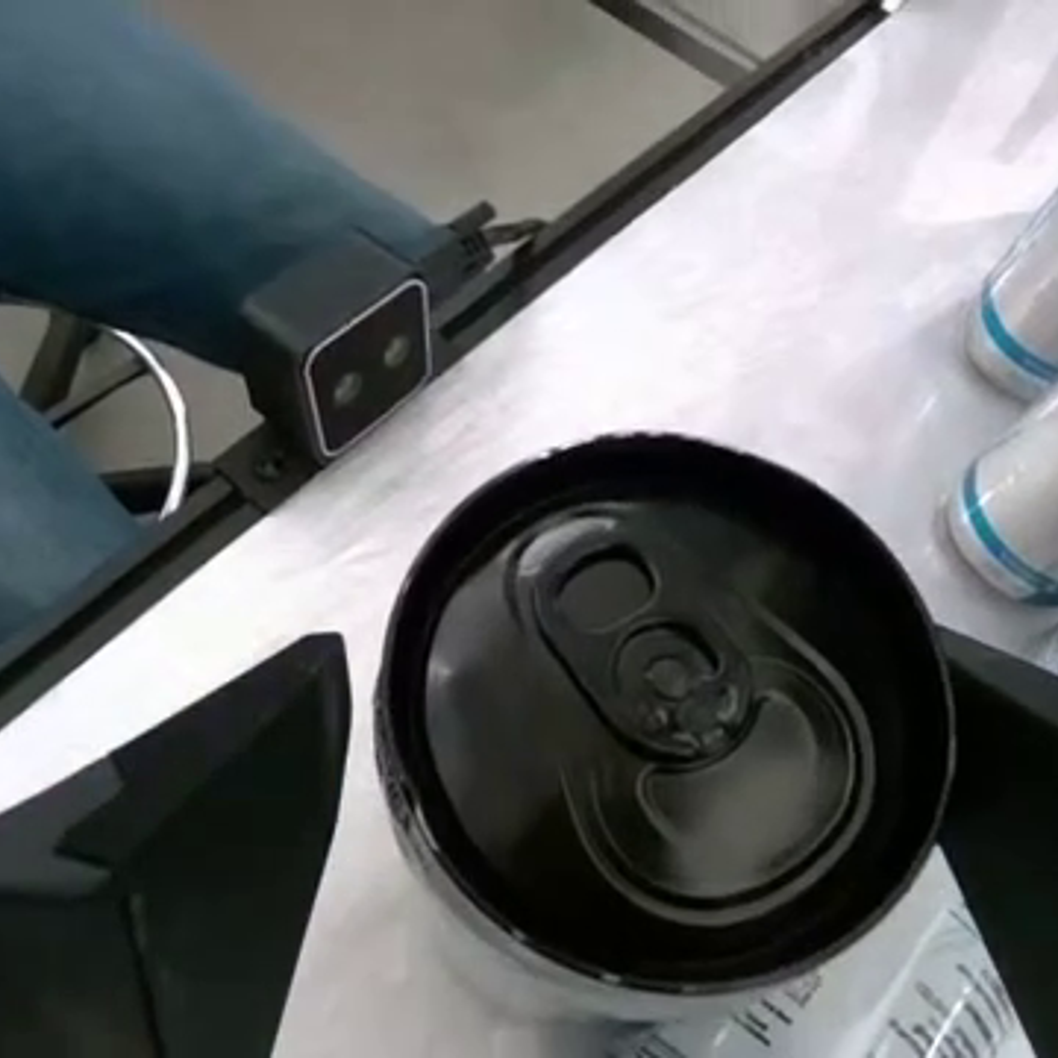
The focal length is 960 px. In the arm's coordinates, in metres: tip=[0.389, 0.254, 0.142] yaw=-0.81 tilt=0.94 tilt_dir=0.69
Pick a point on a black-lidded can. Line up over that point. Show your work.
Black-lidded can: pixel (668, 703)
Where the gripper would land: (622, 688)
Gap right in the picture: about 0.002 m
Gap up in the picture: about -0.008 m
Picture right, in the arm's axes = (cos(yaw), sin(yaw)) = (cos(-0.81), sin(-0.81)) = (0.689, -0.724)
Picture up, in the arm's axes = (-sin(yaw), cos(yaw)) = (0.724, 0.689)
Move = gap right * picture right + gap up * picture up = 0.002 * (0.689, -0.724) + (-0.008) * (0.724, 0.689) = (-0.004, -0.007) m
New position = tip + move = (0.389, 0.254) + (-0.004, -0.007) = (0.385, 0.247) m
Length of the move = sqrt((-0.004)^2 + (-0.007)^2) = 0.008 m
Lined up already (within 0.02 m)? 0.008 < 0.02, so yes
